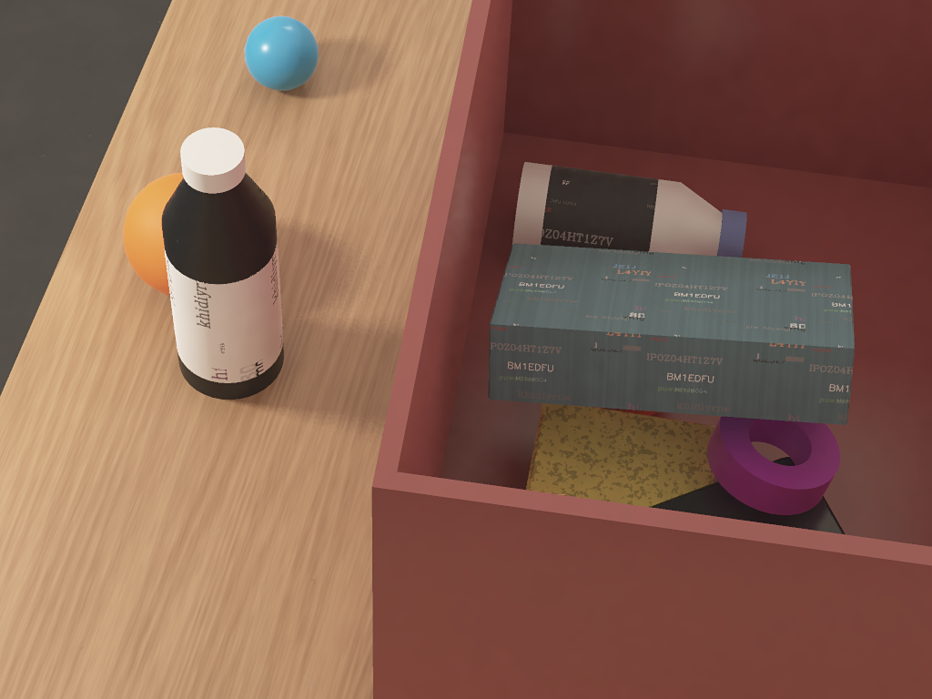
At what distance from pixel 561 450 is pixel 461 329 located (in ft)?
0.294

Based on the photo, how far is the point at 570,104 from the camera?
1.221 m

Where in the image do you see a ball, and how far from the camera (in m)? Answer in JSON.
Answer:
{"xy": [281, 53], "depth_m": 1.233}

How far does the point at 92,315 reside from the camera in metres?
1.163

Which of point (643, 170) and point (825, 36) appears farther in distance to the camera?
point (643, 170)

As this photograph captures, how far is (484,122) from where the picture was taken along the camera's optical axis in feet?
3.529

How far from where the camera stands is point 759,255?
1199 millimetres

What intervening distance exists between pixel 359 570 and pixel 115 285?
0.224 meters

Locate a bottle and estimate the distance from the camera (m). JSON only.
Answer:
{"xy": [223, 270], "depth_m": 1.047}

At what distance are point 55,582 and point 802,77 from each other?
47.9 centimetres

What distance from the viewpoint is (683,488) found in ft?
3.481

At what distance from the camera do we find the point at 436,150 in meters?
1.242

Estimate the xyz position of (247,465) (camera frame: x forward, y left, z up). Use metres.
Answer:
(1.108, 0.112, -0.059)

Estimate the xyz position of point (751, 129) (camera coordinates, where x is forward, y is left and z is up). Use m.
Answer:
(1.216, -0.160, 0.123)

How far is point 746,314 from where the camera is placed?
1.007m

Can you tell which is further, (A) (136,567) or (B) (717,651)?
(A) (136,567)

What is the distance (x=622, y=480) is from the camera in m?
1.063

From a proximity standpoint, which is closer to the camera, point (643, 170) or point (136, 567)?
point (136, 567)

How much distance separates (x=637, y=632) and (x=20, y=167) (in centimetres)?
129.0
